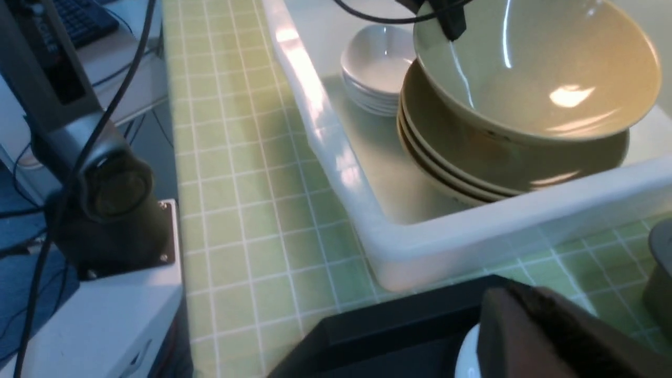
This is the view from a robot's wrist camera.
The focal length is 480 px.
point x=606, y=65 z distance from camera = 45.7 centimeters
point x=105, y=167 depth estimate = 40.0 centimeters
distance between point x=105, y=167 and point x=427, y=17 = 31.5 centimeters
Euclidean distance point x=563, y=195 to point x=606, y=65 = 16.7 centimeters
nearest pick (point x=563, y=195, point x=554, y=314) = Point x=554, y=314
